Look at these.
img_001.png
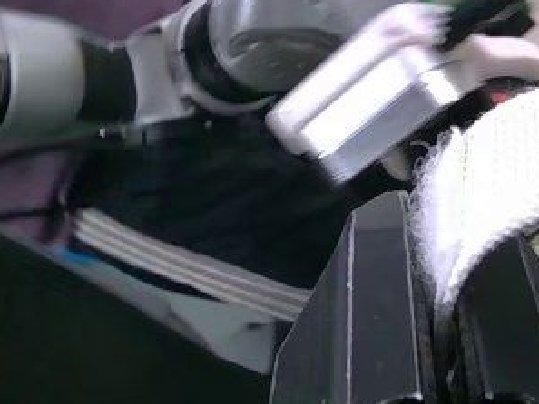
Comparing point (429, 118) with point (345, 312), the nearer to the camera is point (345, 312).
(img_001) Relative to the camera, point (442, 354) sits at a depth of 0.069 m.
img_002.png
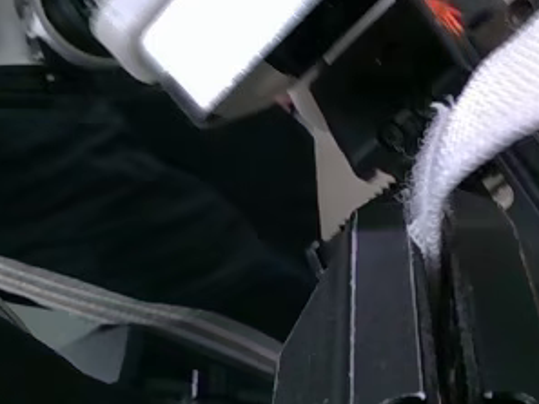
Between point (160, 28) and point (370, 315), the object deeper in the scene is point (160, 28).
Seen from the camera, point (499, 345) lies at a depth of 0.063 m.
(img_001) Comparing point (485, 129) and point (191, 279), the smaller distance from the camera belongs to point (485, 129).
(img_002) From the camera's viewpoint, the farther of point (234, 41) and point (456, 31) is point (456, 31).
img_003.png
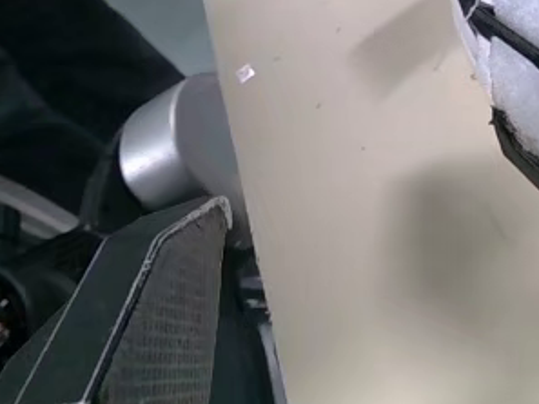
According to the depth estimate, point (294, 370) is 0.202 m from the camera.
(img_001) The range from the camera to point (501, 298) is 0.067 m.
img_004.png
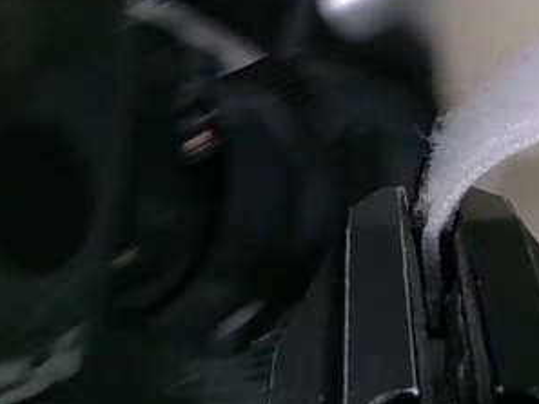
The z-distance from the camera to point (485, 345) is 0.065 m.
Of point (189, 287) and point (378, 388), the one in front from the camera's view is point (378, 388).
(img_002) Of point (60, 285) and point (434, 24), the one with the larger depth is point (60, 285).
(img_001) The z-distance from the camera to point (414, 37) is 0.159 m.
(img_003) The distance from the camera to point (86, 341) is 0.071 m.
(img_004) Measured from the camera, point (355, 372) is 0.065 m away.
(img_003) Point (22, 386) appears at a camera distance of 0.068 m.
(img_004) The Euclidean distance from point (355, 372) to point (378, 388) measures 0.003 m.
